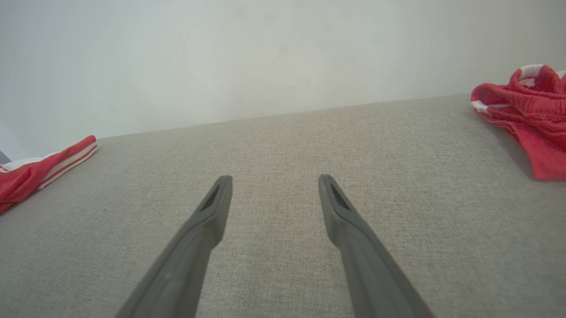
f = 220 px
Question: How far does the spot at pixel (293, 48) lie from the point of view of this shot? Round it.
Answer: 42 centimetres

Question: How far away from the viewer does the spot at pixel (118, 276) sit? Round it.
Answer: 15 centimetres

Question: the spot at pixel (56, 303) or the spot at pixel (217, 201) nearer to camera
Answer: the spot at pixel (217, 201)

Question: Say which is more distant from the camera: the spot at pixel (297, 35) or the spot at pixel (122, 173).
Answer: the spot at pixel (297, 35)

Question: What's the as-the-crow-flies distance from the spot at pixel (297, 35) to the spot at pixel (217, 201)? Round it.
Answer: 41 centimetres

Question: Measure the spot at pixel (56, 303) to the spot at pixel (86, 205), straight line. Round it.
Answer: 11 centimetres

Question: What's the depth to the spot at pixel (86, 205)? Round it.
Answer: 23 centimetres

